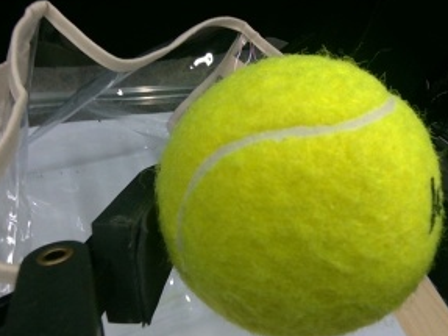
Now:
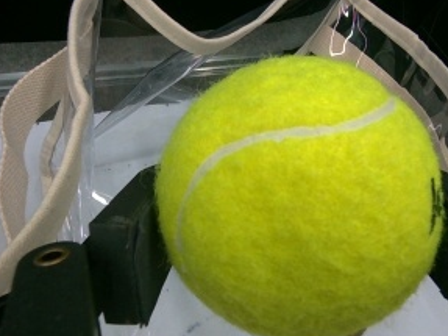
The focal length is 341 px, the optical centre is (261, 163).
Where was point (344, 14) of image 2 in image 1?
[244, 47]
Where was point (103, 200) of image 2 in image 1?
[39, 205]
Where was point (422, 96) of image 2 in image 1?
hidden
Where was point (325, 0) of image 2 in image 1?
[228, 36]
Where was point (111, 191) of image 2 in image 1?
[43, 195]
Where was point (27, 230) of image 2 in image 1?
out of view
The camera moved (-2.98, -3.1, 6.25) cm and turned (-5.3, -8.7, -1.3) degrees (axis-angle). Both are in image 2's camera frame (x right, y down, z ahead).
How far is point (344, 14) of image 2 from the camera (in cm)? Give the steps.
In image 1: (244, 47)
Lens distortion: small
Without the rotation = (244, 47) rotated by (5.3, 8.7, 1.3) degrees = (299, 10)
Shift in x = 299 − 344 = -45 px
Pixels from centre = 299 − 261 = 38 px
Depth = (focal length × move right − pixels from centre × move ahead) ÷ shift = (341 × (-2.98) − 38 × 6.25) ÷ (-45) = (-1016.18 − 237.5) ÷ (-45) = -1253.68 ÷ (-45) = 27.9 cm
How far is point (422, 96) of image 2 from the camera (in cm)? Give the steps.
In image 1: hidden, so can't triangulate
Depth ≈ 23.3 cm
